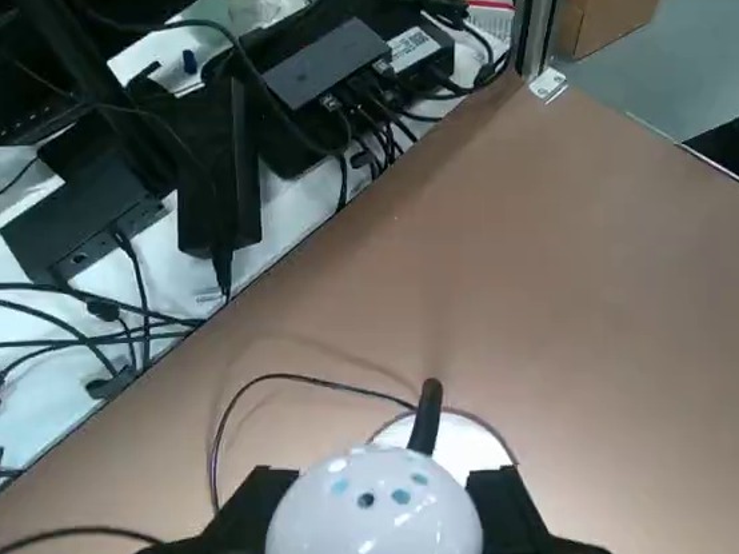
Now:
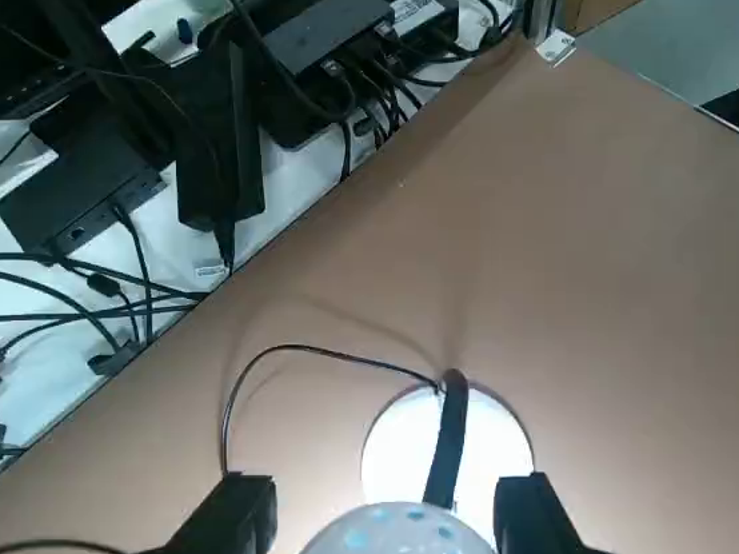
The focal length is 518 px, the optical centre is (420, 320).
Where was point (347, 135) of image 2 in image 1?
[344, 167]
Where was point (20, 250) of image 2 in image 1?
[22, 275]
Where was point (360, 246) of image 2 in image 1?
[354, 277]
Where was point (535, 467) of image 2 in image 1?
hidden
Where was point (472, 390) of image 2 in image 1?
[459, 422]
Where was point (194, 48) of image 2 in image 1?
[198, 79]
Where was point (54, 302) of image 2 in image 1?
[53, 328]
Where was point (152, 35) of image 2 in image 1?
[158, 65]
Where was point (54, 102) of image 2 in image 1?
[61, 128]
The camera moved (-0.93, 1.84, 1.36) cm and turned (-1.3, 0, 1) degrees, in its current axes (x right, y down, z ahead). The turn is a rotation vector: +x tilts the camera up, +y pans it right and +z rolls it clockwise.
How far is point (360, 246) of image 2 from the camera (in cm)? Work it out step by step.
Same point in image 1: (354, 277)
Lens distortion: small
With the camera's turn undone = (354, 277) rotated by (1.3, 0, -1) degrees = (353, 266)
Shift in y = 266 - 246 = 20 px
Pixels from centre = 266 - 320 = -54 px
Depth = (focal length * move down - pixels from centre * move ahead) / shift = (518 * 1.84 - (-54) * 1.36) / 20 = (953.12 - (-73.44)) / 20 = 1026.56 / 20 = 51.3 cm
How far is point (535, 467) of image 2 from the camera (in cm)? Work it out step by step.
Same point in image 1: hidden, so can't triangulate
Estimated depth: about 42.3 cm
